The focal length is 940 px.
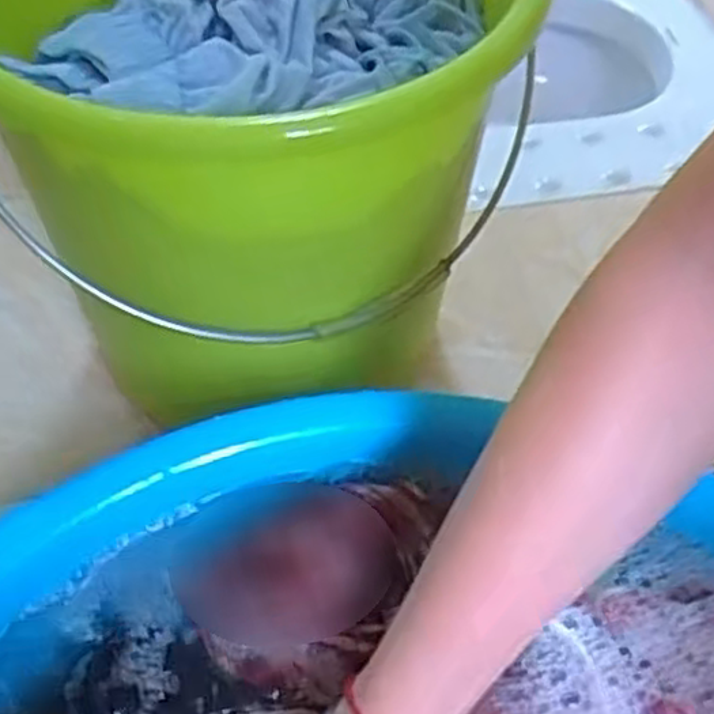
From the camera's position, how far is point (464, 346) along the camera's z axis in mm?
703

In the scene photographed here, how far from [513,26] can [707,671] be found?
0.297m

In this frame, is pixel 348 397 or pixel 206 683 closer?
pixel 206 683

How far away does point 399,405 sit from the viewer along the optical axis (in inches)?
18.03

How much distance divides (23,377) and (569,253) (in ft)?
1.402

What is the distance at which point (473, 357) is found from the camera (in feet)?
2.273

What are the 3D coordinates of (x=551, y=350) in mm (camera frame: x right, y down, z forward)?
(69, -2, 332)

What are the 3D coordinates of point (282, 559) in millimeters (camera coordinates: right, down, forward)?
(-34, 92, 428)

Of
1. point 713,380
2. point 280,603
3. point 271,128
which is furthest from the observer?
point 280,603

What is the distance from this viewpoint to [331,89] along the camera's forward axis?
1.545ft

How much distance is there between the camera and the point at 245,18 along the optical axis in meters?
0.472

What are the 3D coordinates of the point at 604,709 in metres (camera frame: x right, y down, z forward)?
(0.104, 0.148, 0.395)

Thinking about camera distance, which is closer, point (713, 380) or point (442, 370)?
point (713, 380)

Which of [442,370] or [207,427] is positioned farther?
[442,370]

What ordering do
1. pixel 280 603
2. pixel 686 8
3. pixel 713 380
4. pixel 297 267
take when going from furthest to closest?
pixel 686 8 → pixel 297 267 → pixel 280 603 → pixel 713 380

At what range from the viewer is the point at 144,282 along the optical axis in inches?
19.96

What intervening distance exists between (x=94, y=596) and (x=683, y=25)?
821mm

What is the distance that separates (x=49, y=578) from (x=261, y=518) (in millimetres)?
98

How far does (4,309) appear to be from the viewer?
0.711m

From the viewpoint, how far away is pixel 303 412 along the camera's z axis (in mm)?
455

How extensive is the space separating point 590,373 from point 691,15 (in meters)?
0.779

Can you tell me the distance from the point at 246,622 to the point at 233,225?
180 millimetres

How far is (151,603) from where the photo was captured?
1.392ft
